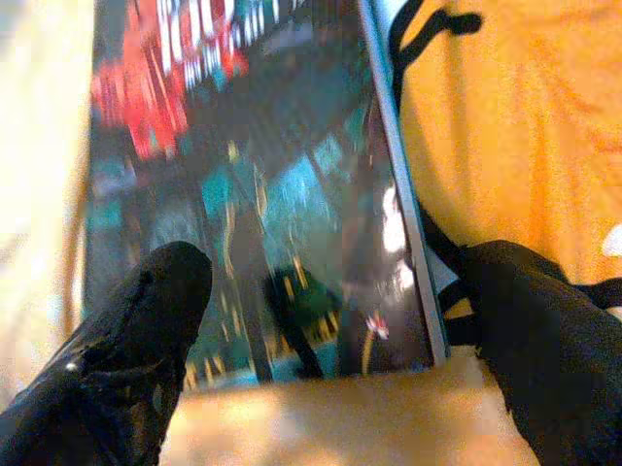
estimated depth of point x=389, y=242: 3.9 inches.
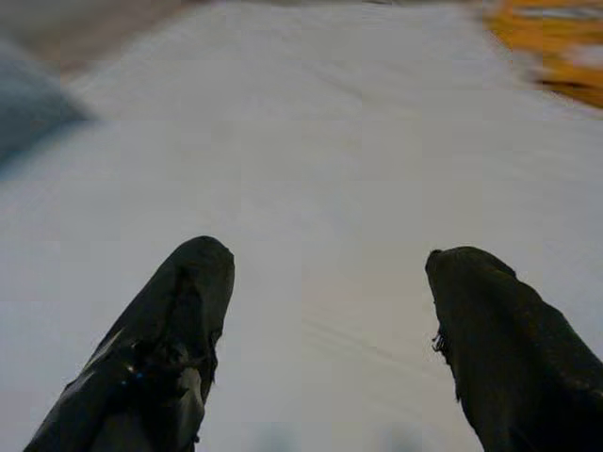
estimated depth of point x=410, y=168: 16.1 inches.
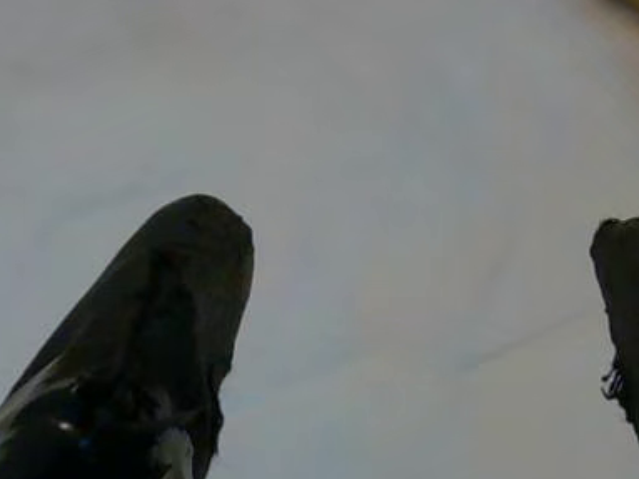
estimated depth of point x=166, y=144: 13.2 inches.
